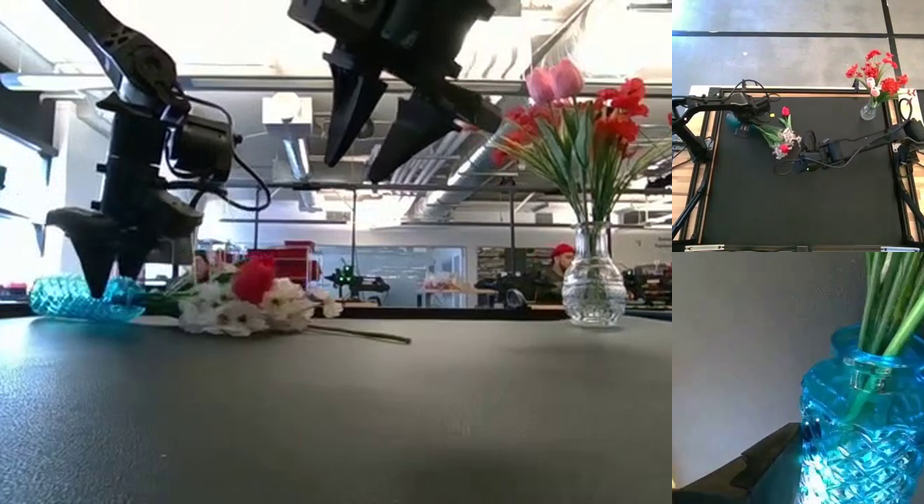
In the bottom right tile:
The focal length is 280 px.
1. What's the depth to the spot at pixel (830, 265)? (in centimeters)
9.9 cm
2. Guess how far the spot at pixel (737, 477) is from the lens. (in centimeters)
6.5 cm
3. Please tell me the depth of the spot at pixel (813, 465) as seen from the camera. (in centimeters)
9.2 cm
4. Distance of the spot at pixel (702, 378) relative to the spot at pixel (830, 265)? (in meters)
0.083 m
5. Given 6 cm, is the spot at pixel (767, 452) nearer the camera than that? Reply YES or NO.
NO
